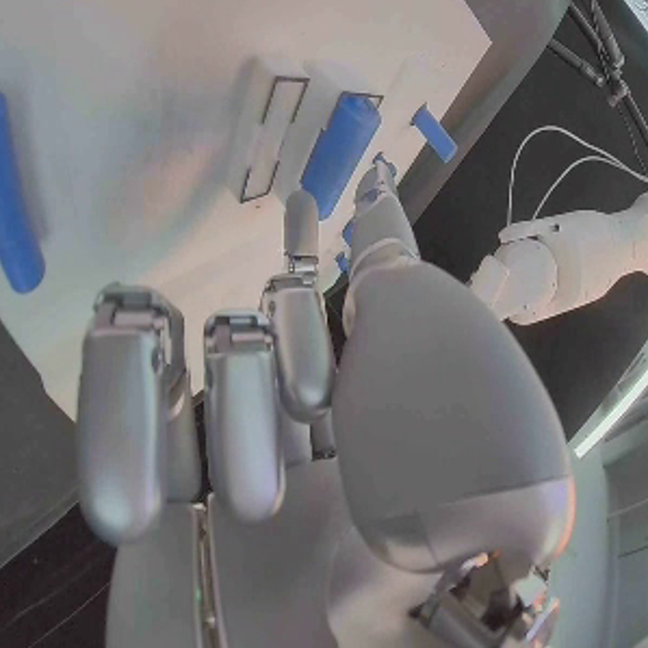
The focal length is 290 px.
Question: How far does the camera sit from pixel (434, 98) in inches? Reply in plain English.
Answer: It's roughly 8.8 inches from the lens.

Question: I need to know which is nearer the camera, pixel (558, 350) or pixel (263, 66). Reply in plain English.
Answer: Pixel (263, 66) is in front.

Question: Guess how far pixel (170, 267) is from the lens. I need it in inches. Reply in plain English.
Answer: I'd estimate 5.8 inches.

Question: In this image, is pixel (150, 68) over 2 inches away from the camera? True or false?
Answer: true

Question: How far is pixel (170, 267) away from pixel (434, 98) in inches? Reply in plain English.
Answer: It comes to 9.6 inches.

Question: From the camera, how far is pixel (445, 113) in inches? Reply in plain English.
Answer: Its depth is about 11.1 inches.

